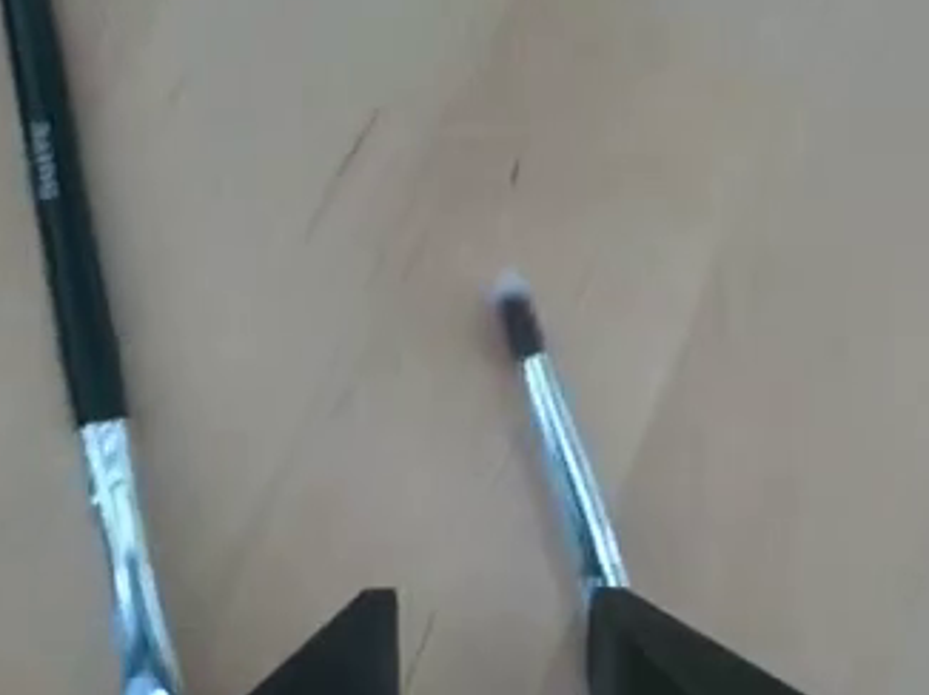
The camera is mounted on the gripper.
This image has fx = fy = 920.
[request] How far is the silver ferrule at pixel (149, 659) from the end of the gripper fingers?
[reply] About 4.8 cm straight-line.
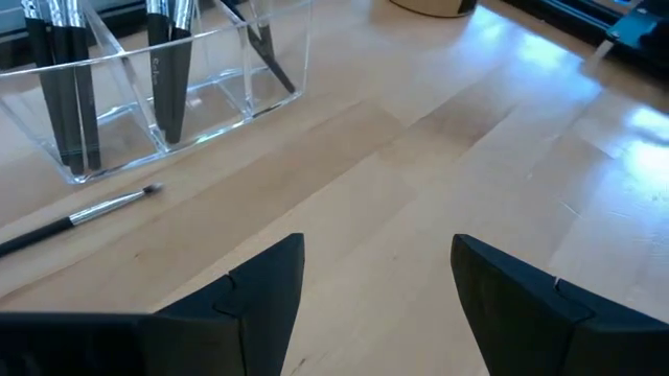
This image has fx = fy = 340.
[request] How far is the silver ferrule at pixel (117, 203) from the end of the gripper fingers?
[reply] About 17.2 cm straight-line.
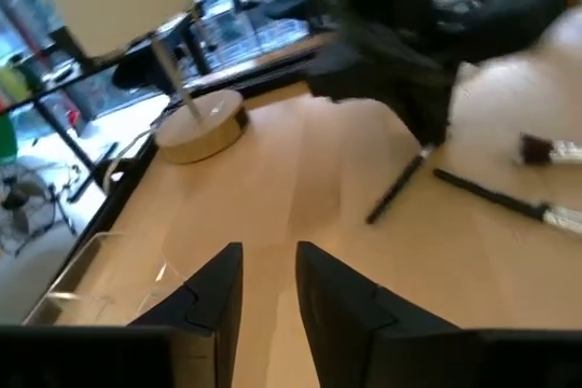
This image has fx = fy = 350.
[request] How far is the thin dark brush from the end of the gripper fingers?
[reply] About 25.3 cm straight-line.
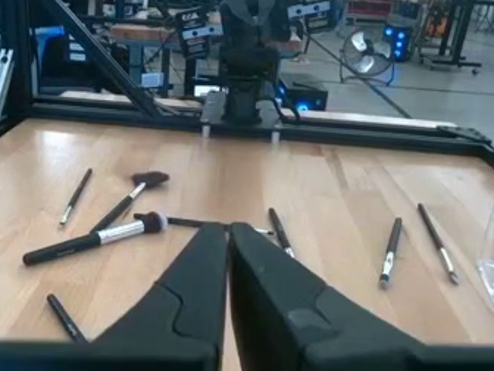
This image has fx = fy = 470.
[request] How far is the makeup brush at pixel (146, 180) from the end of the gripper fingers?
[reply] About 44.1 cm straight-line.
